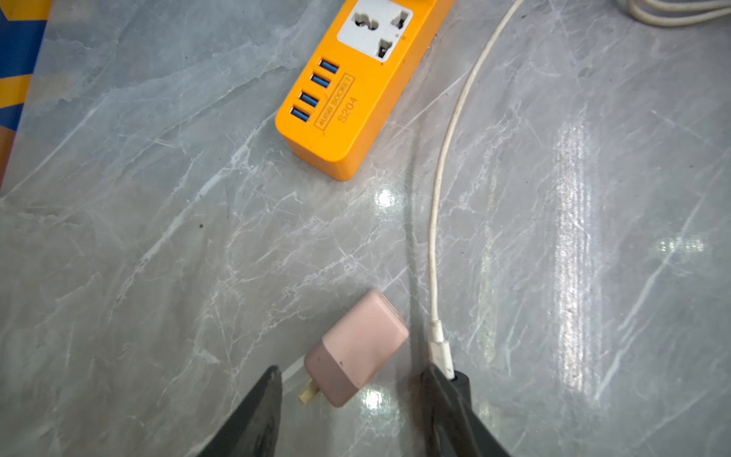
how wide is the pink charger cube at pixel (366,337), more than 42 mm? Format: JSON
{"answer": false}

What is the length of the pink charger cube at pixel (366,337) at its widest or tallest, whichever is longer? Answer in millimetres. Format: JSON
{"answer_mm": 48}

How far from the camera would you say the pink charger cube at pixel (366,337) is? Answer in millimetres. Format: JSON
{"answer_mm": 114}

